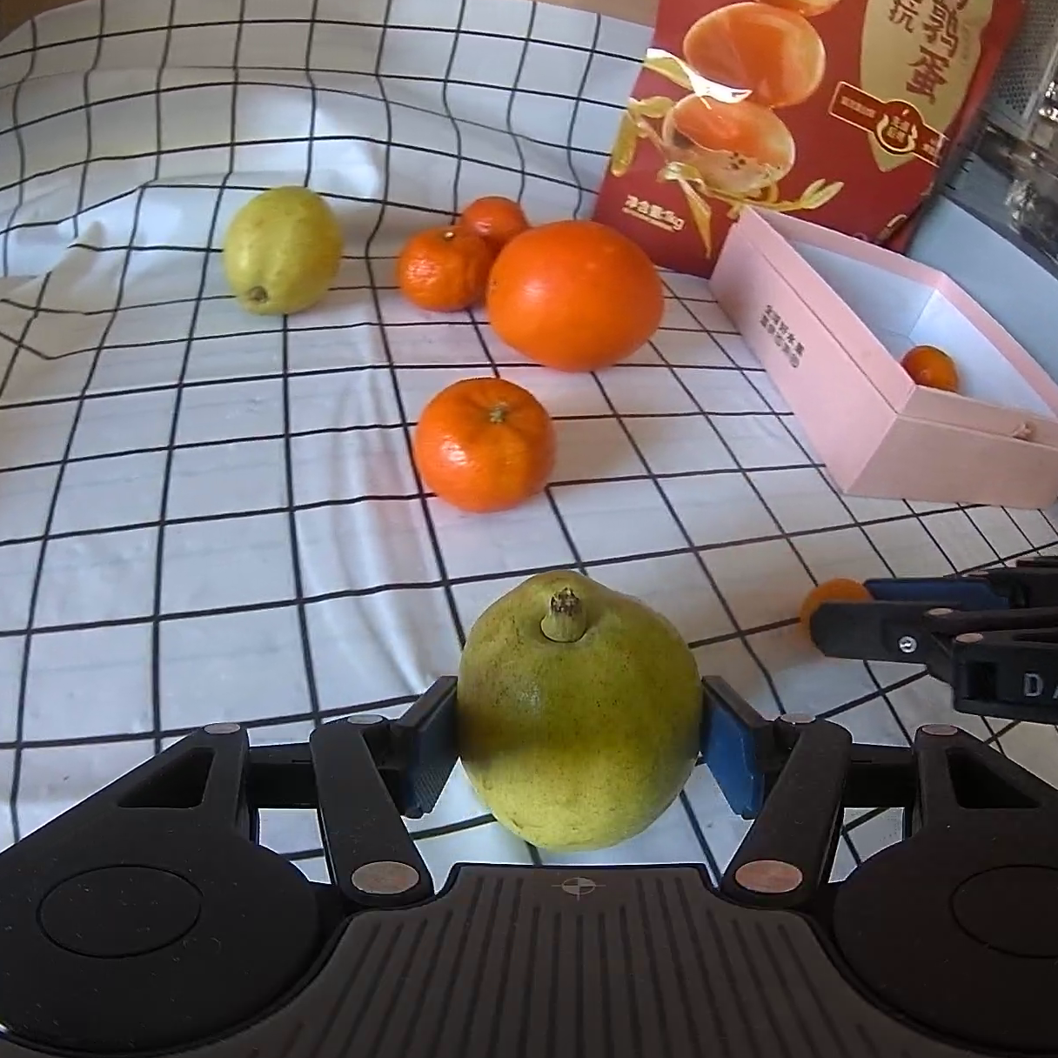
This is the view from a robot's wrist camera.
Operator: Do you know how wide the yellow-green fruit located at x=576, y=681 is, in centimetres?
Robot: 4.7 cm
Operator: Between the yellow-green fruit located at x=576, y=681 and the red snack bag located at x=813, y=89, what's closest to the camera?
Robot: The yellow-green fruit
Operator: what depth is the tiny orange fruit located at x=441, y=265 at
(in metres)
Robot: 0.287 m
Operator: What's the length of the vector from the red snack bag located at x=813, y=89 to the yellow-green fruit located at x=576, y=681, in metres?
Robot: 0.395 m
